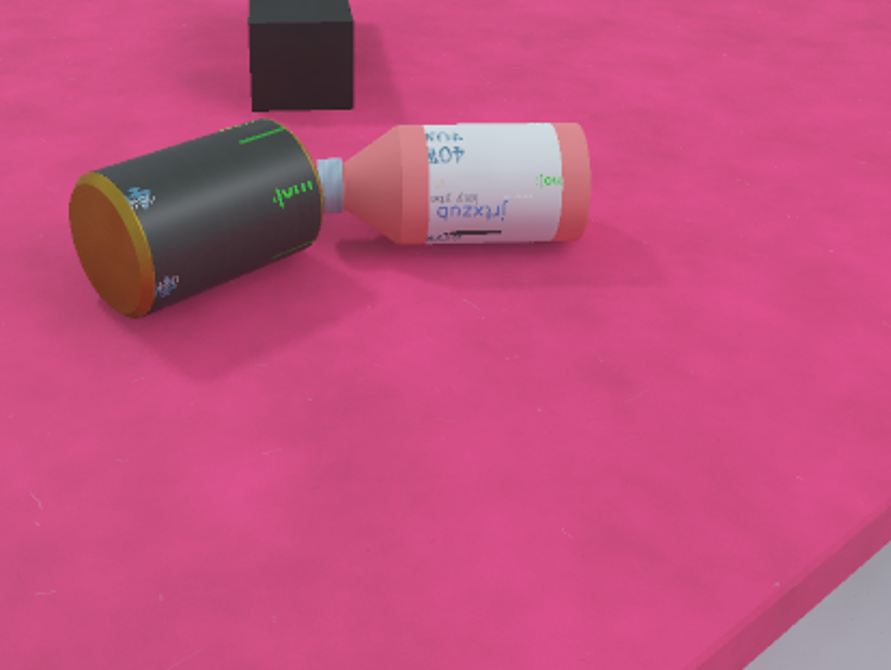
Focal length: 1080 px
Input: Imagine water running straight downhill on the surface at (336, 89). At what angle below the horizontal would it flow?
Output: 90 deg
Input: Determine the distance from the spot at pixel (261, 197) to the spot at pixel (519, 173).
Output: 13.6 cm
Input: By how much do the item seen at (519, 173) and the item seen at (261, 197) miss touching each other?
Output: 0.8 cm
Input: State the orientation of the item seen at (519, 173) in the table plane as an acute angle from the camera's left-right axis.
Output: 7 deg
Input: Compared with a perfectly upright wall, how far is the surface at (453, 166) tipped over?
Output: 42 deg
